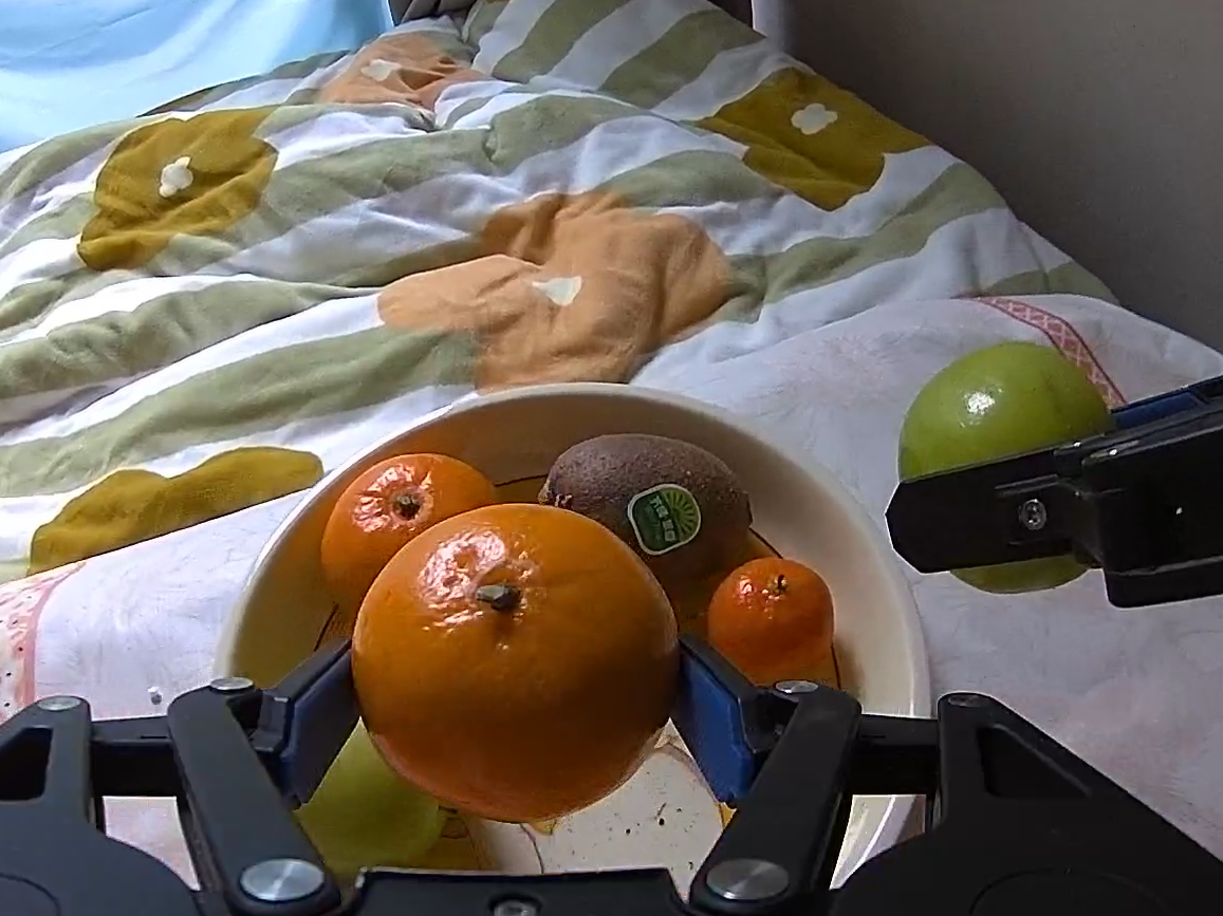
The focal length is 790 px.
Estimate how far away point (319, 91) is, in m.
0.92
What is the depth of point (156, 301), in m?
0.67
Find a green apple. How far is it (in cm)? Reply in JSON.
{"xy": [1012, 396], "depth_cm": 12.8}
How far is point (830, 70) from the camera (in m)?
1.05
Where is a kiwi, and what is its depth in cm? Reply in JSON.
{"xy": [665, 497], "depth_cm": 21.6}
